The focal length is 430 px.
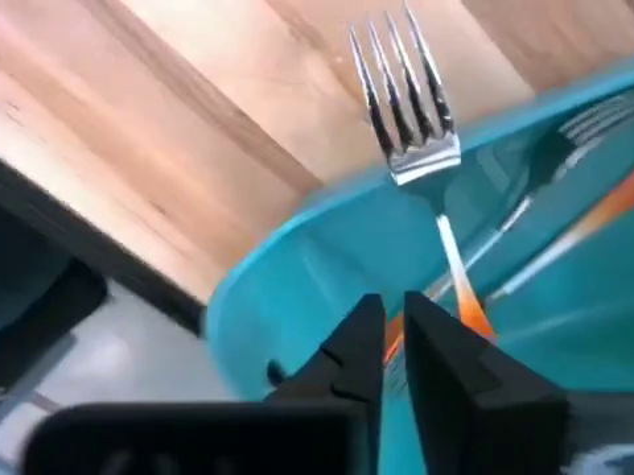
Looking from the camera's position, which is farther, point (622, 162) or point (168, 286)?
point (168, 286)

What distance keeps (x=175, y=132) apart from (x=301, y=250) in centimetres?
7.6

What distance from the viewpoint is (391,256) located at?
207mm

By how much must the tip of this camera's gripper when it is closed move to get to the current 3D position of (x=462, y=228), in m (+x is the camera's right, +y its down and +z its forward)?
(0.049, -0.023, 0.088)

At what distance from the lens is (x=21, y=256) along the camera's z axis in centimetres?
23.4

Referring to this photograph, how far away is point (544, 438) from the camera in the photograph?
0.127 ft

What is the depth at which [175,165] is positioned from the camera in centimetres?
20.0

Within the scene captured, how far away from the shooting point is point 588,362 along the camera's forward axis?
195 millimetres

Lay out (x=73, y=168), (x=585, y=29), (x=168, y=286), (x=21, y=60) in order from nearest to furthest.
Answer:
(x=585, y=29), (x=21, y=60), (x=73, y=168), (x=168, y=286)

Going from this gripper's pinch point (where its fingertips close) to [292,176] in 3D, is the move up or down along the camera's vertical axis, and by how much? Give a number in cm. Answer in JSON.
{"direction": "up", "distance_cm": 4.7}

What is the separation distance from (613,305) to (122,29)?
25.7cm

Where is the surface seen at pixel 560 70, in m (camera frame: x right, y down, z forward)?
(0.098, -0.067, 0.163)

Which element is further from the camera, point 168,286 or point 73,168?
point 168,286

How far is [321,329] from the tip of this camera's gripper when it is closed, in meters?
0.100

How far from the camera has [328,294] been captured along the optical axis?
213mm

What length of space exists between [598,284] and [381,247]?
111 millimetres

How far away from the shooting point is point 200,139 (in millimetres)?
193

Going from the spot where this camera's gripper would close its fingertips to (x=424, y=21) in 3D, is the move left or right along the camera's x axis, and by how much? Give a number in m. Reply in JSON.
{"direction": "right", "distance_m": 0.022}

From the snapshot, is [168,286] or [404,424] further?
[168,286]

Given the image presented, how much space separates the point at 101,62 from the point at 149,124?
2.9 centimetres

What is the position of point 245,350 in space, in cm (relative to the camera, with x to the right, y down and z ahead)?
(-2.5, 3.9, 15.2)

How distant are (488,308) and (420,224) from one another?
0.060m

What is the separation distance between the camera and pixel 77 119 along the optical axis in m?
0.195

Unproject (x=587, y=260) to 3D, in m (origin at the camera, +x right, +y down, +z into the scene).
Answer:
(0.131, 0.011, 0.196)

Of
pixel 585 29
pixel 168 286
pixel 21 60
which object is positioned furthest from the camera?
pixel 168 286

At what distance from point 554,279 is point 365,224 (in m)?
0.098

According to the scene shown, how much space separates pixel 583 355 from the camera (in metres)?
0.199
